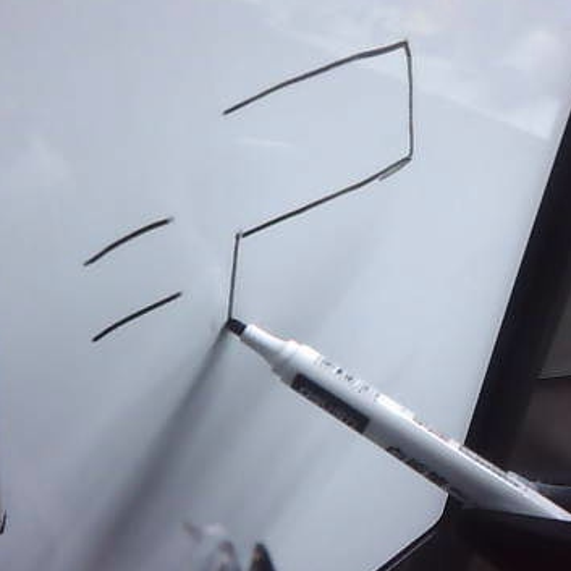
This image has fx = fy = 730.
> Set the gripper width for the marker pen: how wide is it? Give it in mm. Return JSON.
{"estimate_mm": 15}
> how long the marker pen in real life
Give it in mm. Return JSON.
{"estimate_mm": 116}
